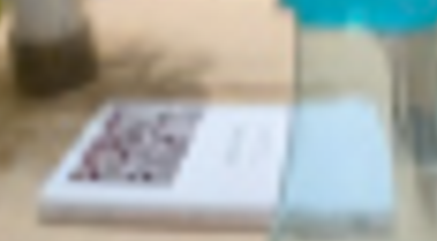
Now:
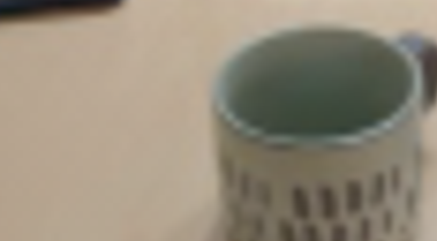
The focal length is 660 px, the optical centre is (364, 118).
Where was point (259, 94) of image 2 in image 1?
out of view
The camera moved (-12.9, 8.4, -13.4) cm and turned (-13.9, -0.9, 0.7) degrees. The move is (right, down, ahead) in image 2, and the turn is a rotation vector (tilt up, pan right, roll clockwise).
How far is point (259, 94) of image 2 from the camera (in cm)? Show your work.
Match in image 1: out of view, so can't triangulate
Estimated depth ≈ 32.7 cm
